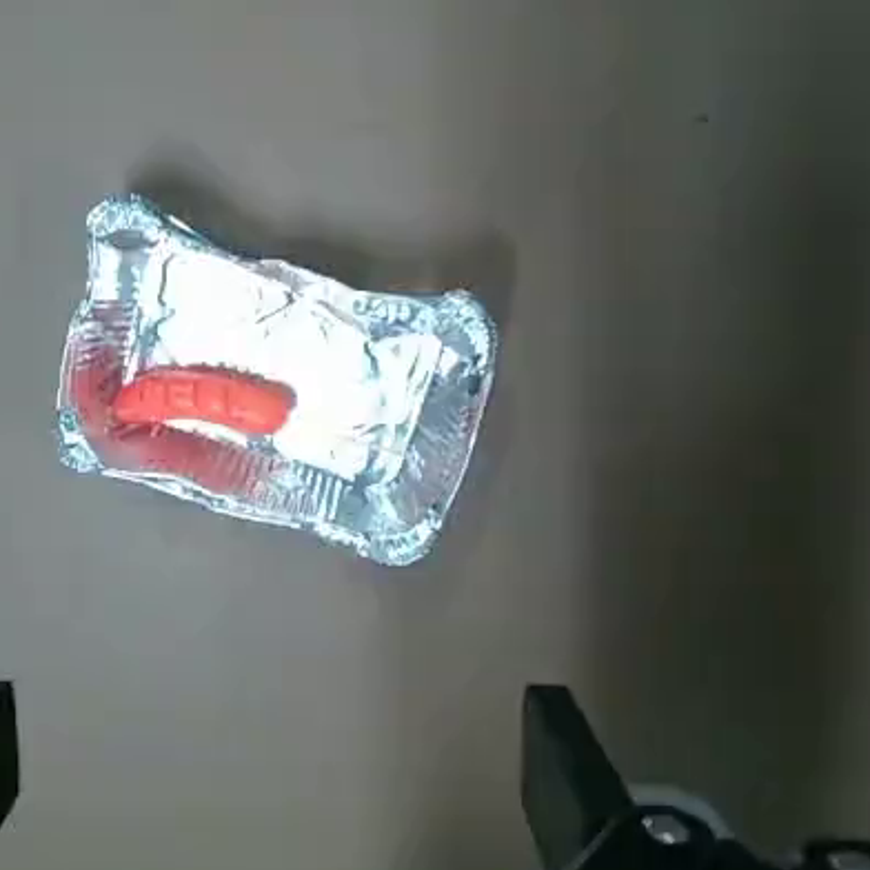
According to the wrist camera, the crinkled aluminum foil pan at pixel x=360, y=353 sits relative to the claw's center line at 5 cm up.
In the left-right direction, the red-orange sausage is displaced from the claw by 7 cm left.
Aiming the end effector at the red-orange sausage requires, in the camera image, a move up.
Relative to the gripper, the crinkled aluminum foil pan is on the right.
In the gripper's forward direction, the gap from the tips to the crinkled aluminum foil pan measures 32 cm.
